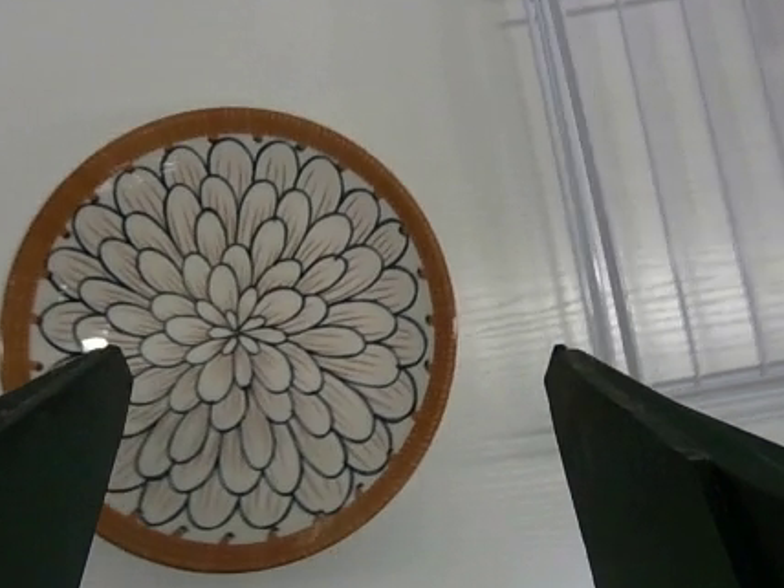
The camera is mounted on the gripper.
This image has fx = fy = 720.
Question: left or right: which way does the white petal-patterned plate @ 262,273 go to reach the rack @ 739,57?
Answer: right

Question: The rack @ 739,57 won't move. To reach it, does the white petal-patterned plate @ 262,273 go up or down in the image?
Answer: up

